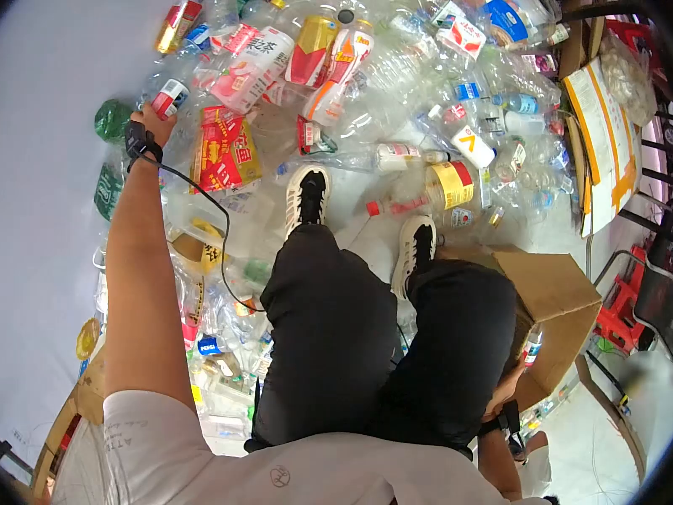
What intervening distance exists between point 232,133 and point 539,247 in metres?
1.077

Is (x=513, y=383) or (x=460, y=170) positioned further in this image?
(x=460, y=170)

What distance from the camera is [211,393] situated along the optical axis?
835 mm

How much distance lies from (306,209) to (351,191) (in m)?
0.145

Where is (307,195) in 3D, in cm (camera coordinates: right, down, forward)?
(-6.1, -12.2, 54.0)

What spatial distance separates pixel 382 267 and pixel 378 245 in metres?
0.072

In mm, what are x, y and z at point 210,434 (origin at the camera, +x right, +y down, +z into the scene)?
(-600, 898, 918)

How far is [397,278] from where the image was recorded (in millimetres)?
694

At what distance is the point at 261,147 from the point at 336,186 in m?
0.217

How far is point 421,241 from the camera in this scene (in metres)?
0.620

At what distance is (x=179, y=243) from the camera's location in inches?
20.55

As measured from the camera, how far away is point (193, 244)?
53.9 centimetres

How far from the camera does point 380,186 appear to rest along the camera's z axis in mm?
624

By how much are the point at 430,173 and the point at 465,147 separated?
0.131 m

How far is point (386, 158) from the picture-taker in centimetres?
53.9

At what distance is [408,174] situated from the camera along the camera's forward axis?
62.1 centimetres

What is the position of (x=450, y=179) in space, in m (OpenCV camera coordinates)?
(0.268, -0.169, 0.549)

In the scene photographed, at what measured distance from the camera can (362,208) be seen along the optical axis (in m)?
0.641

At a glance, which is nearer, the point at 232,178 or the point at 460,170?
the point at 232,178

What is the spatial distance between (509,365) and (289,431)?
14.91 inches
